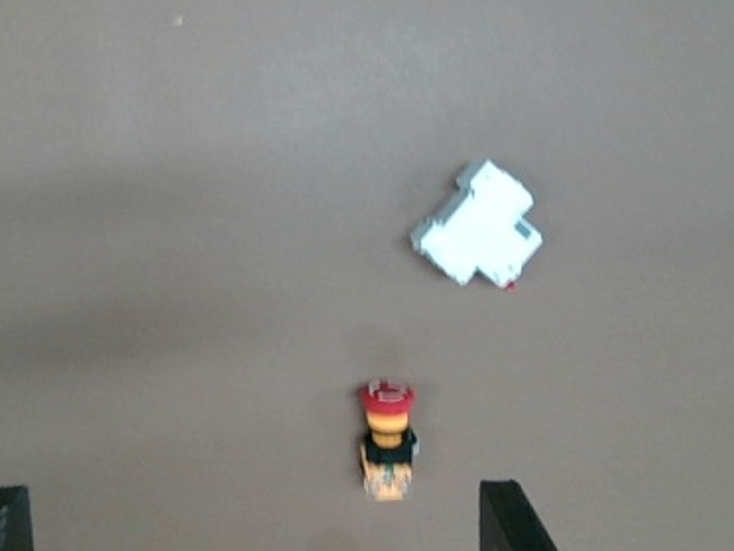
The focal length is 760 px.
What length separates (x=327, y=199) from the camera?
54.0 centimetres

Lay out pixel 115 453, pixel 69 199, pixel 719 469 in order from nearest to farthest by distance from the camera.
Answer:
pixel 69 199, pixel 115 453, pixel 719 469

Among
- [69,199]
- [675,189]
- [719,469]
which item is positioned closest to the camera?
[69,199]

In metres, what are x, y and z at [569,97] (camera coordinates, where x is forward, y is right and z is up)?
(0.558, 0.146, 0.130)

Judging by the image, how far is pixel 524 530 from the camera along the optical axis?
133 millimetres

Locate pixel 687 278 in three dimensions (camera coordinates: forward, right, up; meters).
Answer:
(0.600, 0.243, -0.001)

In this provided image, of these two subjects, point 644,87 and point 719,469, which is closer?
point 644,87

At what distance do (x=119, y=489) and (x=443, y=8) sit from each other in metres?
0.416

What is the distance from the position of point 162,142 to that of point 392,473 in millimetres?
284

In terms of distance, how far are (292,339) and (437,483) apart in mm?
159

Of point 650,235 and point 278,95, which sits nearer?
point 278,95

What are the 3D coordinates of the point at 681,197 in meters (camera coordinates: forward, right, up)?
(0.587, 0.235, 0.059)

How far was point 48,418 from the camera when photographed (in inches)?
20.98

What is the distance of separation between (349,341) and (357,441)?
0.253 ft

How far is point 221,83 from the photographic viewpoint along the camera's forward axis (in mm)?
512

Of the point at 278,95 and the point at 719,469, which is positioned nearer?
the point at 278,95

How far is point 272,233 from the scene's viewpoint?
537 mm

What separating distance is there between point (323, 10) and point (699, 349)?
385 mm

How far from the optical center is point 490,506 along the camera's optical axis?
0.487ft

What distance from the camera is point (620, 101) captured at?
565mm

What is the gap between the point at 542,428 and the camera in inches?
23.69

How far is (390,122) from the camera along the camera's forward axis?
538 mm

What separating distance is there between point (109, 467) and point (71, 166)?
21.8 cm
